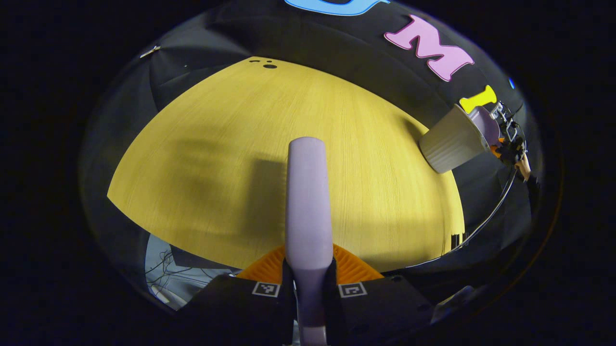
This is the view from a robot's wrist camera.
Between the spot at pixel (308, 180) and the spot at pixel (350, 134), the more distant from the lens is the spot at pixel (350, 134).
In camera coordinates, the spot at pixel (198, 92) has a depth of 26 cm.
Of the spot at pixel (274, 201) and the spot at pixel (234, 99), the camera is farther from the spot at pixel (234, 99).
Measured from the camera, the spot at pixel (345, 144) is 32 cm away.
